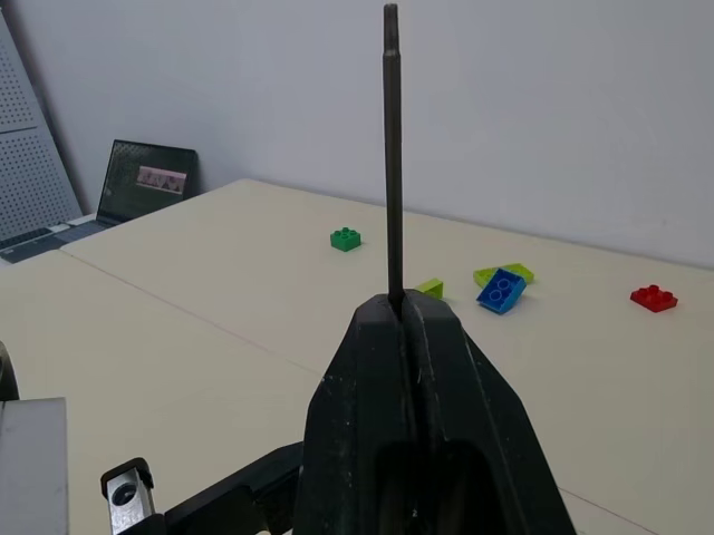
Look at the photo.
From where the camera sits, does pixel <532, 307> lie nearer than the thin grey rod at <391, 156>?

nope

